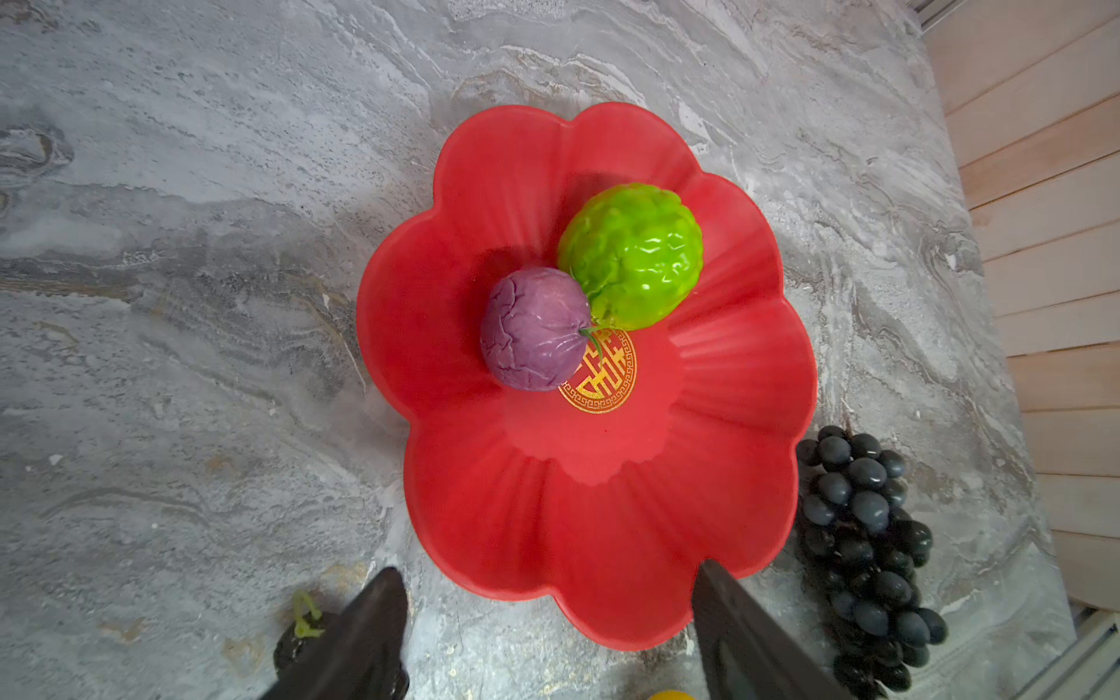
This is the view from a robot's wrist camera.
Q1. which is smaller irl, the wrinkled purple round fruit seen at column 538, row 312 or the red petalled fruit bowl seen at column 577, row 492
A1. the wrinkled purple round fruit

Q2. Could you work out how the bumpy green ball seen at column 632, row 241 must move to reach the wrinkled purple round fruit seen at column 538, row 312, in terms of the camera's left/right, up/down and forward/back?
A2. 4.4 cm left, then 3.3 cm down, then 1.0 cm back

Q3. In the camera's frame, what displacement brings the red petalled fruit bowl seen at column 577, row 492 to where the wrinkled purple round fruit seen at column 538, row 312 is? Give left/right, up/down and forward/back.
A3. 2.1 cm left, then 9.0 cm up, then 4.6 cm back

